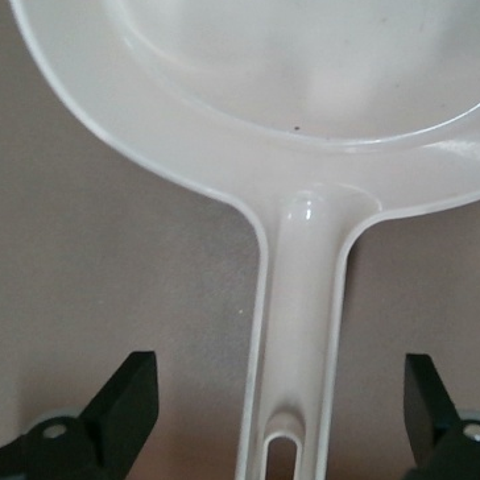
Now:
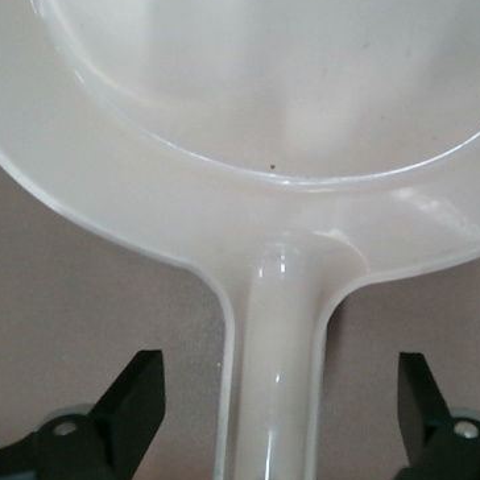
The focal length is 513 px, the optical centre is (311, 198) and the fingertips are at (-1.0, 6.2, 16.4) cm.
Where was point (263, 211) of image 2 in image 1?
[290, 165]
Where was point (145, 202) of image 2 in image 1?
[187, 151]
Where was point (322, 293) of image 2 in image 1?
[343, 230]
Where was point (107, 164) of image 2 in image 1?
[153, 118]
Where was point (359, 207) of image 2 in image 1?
[374, 164]
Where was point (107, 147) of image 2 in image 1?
[152, 104]
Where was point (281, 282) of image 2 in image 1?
[307, 225]
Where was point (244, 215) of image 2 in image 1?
[272, 168]
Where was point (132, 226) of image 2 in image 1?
[178, 169]
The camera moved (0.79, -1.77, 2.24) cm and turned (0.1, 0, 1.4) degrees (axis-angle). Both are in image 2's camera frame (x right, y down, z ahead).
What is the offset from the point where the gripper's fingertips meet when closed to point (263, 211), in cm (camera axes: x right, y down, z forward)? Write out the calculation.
Same point in image 1: (290, 165)
Lens distortion: small
Corrected for the turn = (290, 165) rotated by (-0.1, 0, -1.4) degrees = (289, 166)
Parallax in y = 166 - 211 = -45 px
Pixels from centre = 166 - 198 = -32 px
Depth = (focal length * move down - pixels from centre * move ahead) / parallax = (513 * (-1.77) - (-32) * 2.24) / (-45) = (-908.01 - (-71.68)) / (-45) = -836.33 / (-45) = 18.6 cm
Right of the camera = (x - centre x) * depth / focal length = (263 - 311) * 18.6 / 513 = -1.7 cm
Down from the camera = (y - centre y) * depth / focal length = (211 - 198) * 18.6 / 513 = 0.5 cm
Offset = (right, down, depth) - fingertips = (-1.7, 0.5, 18.6) - (-1.0, 6.2, 16.4) = (-0.7, -5.7, 2.2) cm
Between the fingers? no
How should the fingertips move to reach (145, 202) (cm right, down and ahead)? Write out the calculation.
Same point in image 1: (187, 151)
Lens distortion: small
Corrected for the turn = (187, 151) rotated by (-0.1, 0, -1.4) degrees = (186, 155)
Parallax in y = 155 - 202 = -47 px
Pixels from centre = 155 - 198 = -43 px
Depth = (focal length * move down - pixels from centre * move ahead) / parallax = (513 * (-1.77) - (-43) * 2.24) / (-47) = (-908.01 - (-96.32)) / (-47) = -811.69 / (-47) = 17.3 cm
Right of the camera = (x - centre x) * depth / focal length = (145 - 311) * 17.3 / 513 = -5.6 cm
Down from the camera = (y - centre y) * depth / focal length = (202 - 198) * 17.3 / 513 = 0.1 cm
Offset = (right, down, depth) - fingertips = (-5.6, 0.1, 17.3) - (-1.0, 6.2, 16.4) = (-4.6, -6.1, 0.9) cm
Between the fingers? no
